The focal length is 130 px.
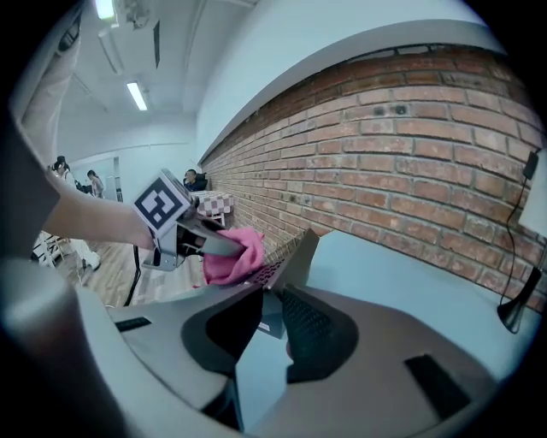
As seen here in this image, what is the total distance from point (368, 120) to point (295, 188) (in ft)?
1.383

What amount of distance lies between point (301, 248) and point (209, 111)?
2.210 meters

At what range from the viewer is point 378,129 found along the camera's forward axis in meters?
0.289

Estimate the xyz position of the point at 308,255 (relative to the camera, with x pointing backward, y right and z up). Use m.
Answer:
(-0.170, 0.049, -0.051)

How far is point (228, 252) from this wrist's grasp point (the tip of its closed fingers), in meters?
0.113

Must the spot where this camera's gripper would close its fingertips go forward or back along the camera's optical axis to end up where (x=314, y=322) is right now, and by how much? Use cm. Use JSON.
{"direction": "back", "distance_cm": 4.0}

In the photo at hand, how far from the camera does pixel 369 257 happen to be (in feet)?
1.025

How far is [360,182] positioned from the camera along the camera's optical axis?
0.381 meters

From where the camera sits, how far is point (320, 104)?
1.367ft

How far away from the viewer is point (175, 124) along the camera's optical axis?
8.699 ft

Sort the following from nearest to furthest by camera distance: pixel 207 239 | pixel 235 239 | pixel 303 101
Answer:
pixel 207 239 < pixel 235 239 < pixel 303 101

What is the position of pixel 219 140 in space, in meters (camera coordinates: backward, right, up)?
(-1.356, -0.656, 0.937)

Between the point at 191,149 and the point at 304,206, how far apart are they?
13.489 feet

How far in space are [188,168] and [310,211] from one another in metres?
4.052

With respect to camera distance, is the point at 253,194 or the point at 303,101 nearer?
the point at 303,101

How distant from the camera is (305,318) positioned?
0.075 metres

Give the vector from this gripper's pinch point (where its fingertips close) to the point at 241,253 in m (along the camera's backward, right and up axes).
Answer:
(-0.105, -0.048, -0.008)

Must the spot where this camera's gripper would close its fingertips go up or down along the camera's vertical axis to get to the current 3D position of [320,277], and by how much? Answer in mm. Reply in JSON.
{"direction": "down", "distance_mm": 86}

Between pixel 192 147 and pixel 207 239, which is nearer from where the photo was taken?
pixel 207 239

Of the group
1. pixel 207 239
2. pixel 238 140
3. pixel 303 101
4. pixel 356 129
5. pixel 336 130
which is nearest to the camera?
pixel 207 239

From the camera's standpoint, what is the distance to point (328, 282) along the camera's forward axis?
10.17 inches

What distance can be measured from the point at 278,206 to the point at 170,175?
634mm

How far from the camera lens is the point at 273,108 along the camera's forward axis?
0.626 m

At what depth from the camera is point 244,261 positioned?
199 millimetres

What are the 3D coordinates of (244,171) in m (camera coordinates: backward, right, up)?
(-1.065, -0.255, 0.404)

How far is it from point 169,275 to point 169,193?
1835mm

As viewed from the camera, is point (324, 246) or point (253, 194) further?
point (253, 194)
